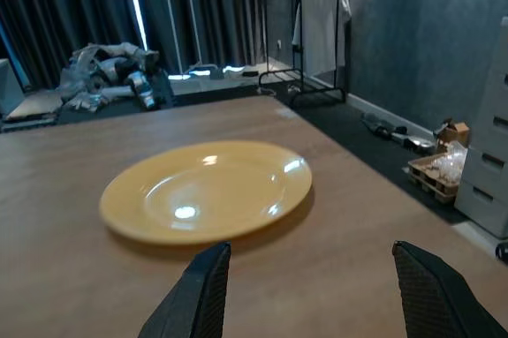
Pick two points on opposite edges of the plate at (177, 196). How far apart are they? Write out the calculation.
Actual size ≈ 20.1 cm
Endpoints: (100, 206), (311, 179)
Apparent size = √((311 - 100)² + (206 - 179)²) = 213 px
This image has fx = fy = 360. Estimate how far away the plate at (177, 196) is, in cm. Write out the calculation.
Depth = focal length × actual size / apparent size = 360 × 20.1 / 213 = 34.0 cm
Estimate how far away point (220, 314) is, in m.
0.089
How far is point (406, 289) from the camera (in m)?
0.099
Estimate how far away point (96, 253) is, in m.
0.289
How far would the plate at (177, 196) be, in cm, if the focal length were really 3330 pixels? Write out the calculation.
Depth = focal length × actual size / apparent size = 3330 × 20.1 / 213 = 314.2 cm
